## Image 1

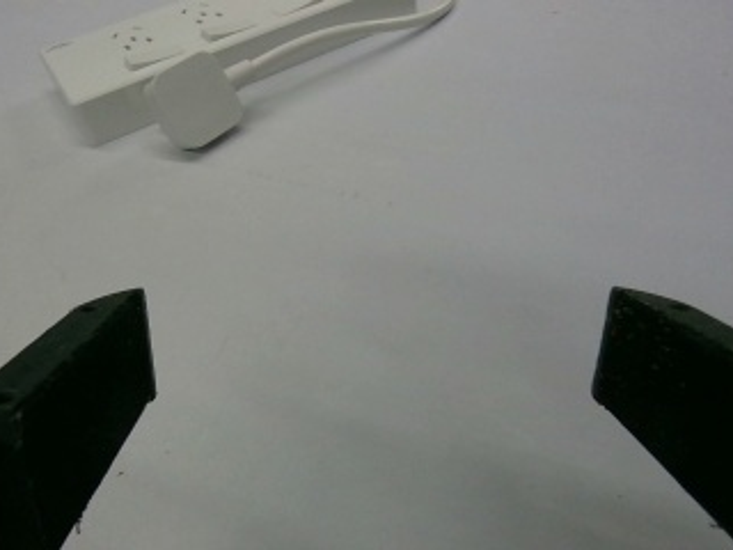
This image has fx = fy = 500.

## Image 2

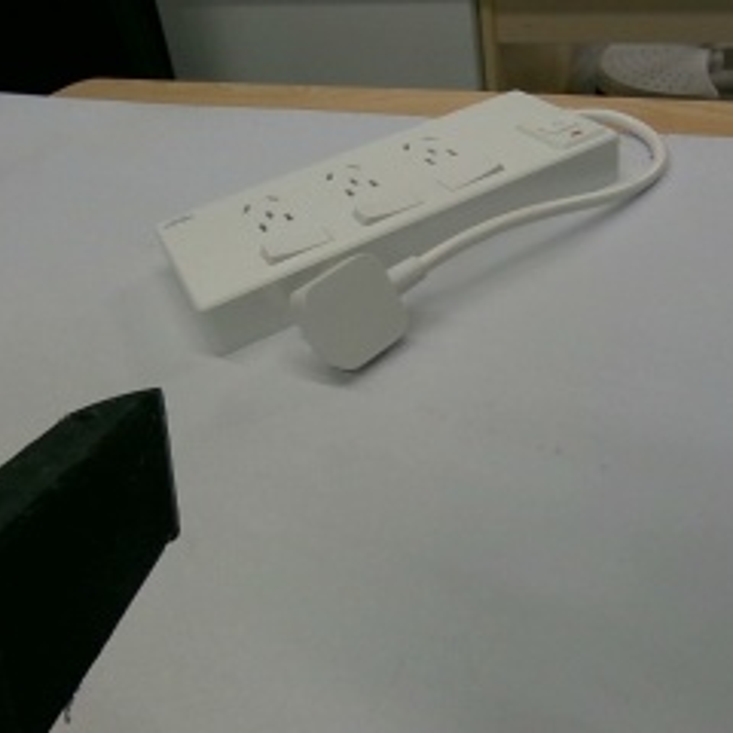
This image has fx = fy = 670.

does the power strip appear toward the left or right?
right
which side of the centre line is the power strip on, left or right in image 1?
left
